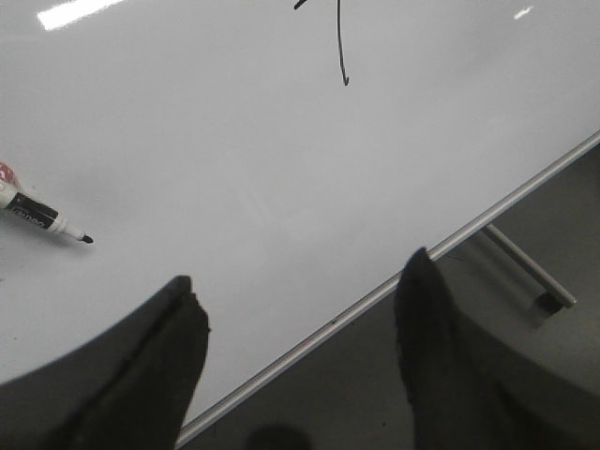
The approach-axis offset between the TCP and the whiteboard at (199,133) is 10.4 inches.
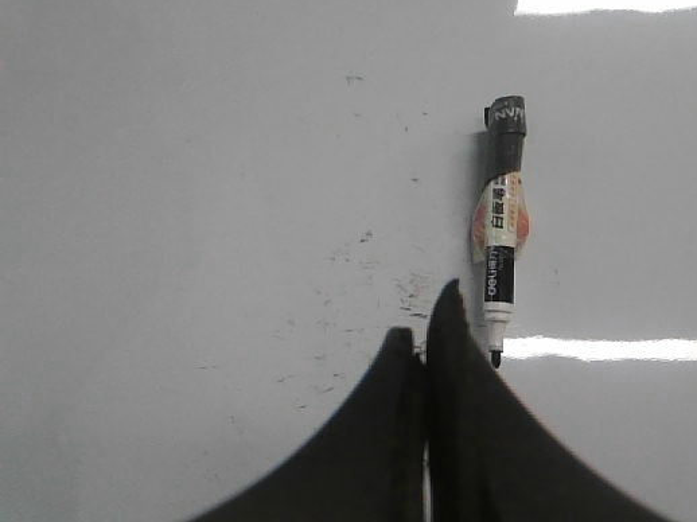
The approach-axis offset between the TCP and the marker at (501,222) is 8.2 inches.
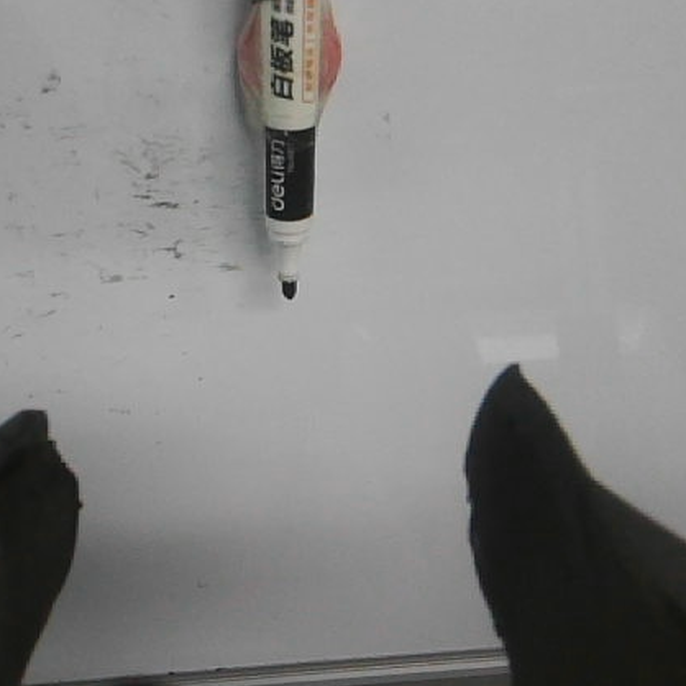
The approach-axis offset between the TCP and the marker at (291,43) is 4.8 inches.
